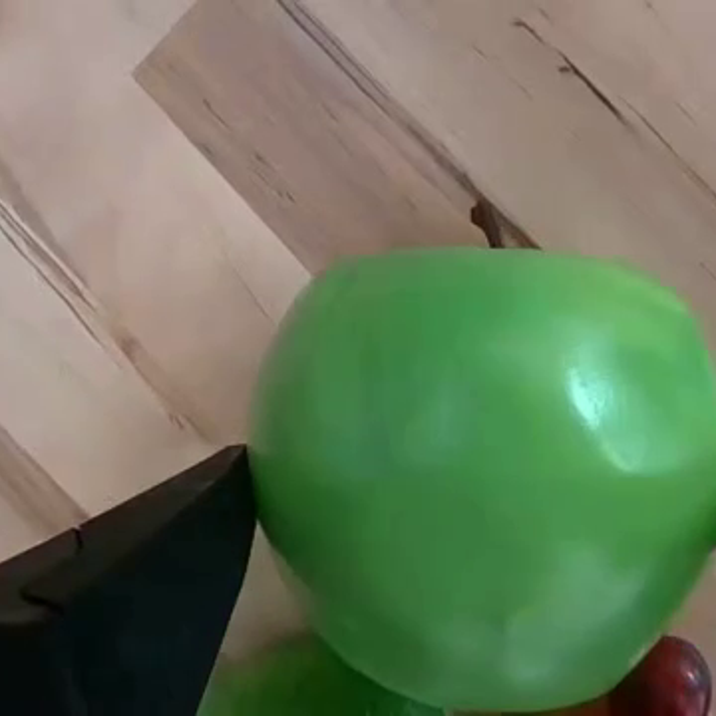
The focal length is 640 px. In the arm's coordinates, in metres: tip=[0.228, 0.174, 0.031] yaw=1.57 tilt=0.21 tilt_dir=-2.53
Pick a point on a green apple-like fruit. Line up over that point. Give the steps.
Green apple-like fruit: pixel (494, 468)
Spot straight below the gripper: (496, 466)
Offset right in the image ~ 0.001 m
Offset up in the image ~ 0.010 m
Image right, in the arm's axes = (cos(yaw), sin(yaw)) = (cos(1.57), sin(1.57)) = (0.001, 1.000)
Image up, in the arm's axes = (-sin(yaw), cos(yaw)) = (-1.000, 0.001)
Move = offset right * image right + offset up * image up = 0.001 * (0.001, 1.000) + 0.010 * (-1.000, 0.001) = (-0.010, 0.001) m
Goal = tip + move = (0.228, 0.174) + (-0.010, 0.001) = (0.218, 0.175) m
Distance to move = sqrt((-0.010)**2 + 0.001**2) = 0.010 m
Lined up already (within 0.02 m)? 0.010 < 0.02, so yes
